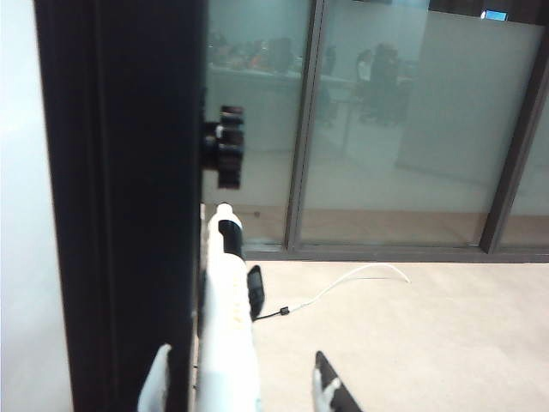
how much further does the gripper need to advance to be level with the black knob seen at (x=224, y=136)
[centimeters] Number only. 2.9
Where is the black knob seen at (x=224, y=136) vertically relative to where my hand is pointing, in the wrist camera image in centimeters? up by 4.6
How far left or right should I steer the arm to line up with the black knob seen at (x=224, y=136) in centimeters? left by 0.5
